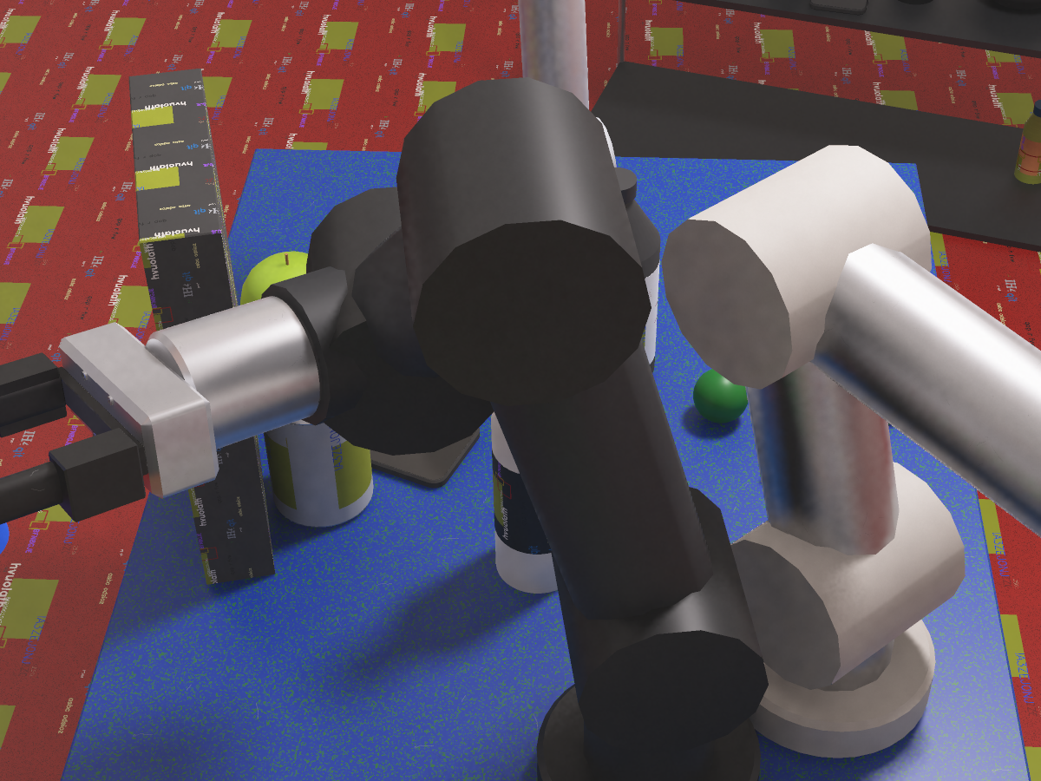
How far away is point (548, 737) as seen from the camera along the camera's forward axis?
109.5cm

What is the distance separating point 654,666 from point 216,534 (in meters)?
0.388

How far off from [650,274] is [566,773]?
0.413 m

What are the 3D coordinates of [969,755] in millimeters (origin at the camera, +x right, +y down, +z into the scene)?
(287, 233, 1123)

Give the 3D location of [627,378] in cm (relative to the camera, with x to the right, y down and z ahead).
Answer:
(5.2, -0.6, 84.6)

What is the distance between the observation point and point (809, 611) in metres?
1.046

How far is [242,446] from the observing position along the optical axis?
1162 millimetres

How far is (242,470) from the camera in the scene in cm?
117.6

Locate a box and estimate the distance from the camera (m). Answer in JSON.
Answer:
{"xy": [194, 293], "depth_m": 1.073}

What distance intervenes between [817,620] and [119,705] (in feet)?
1.520

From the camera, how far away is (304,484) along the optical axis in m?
1.248

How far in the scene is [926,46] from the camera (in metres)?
2.943

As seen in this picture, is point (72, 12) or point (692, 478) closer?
point (692, 478)

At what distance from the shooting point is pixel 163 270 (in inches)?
41.60

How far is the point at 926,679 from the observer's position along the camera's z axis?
44.31 inches

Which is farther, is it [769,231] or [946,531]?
[946,531]

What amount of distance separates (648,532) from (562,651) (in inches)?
12.10

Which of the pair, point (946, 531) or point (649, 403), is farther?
point (946, 531)
